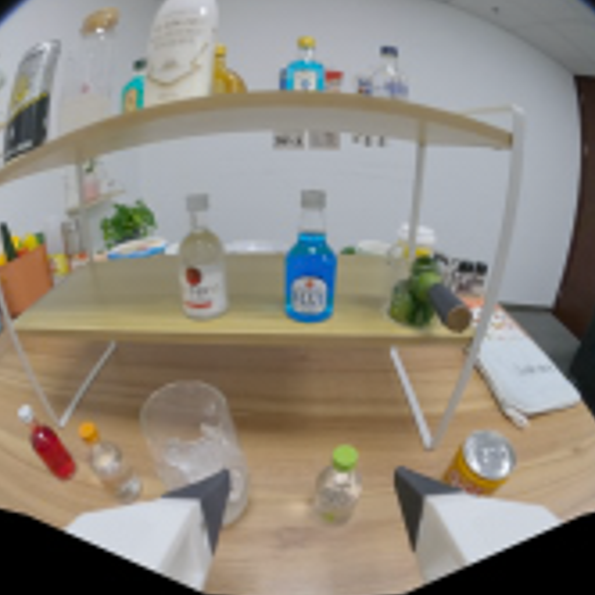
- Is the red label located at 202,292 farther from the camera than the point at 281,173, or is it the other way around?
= point at 281,173
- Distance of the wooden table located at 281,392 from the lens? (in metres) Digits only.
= 0.397
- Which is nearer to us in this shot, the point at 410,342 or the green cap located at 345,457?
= green cap located at 345,457
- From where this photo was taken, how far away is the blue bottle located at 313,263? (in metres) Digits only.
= 0.226
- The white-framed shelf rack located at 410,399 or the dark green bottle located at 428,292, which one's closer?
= dark green bottle
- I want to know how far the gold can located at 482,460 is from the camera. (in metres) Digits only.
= 0.186
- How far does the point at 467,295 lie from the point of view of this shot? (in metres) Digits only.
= 0.692
